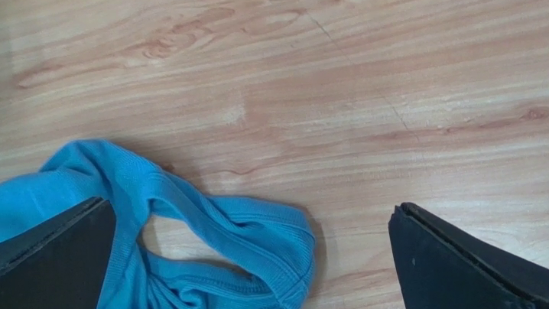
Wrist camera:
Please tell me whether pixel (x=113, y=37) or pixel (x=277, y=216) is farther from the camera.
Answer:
pixel (x=113, y=37)
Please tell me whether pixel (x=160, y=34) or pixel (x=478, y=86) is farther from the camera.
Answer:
pixel (x=160, y=34)
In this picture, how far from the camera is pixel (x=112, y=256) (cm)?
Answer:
34.9
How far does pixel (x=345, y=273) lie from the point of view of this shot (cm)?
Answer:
34.7
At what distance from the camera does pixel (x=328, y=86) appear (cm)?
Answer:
36.6
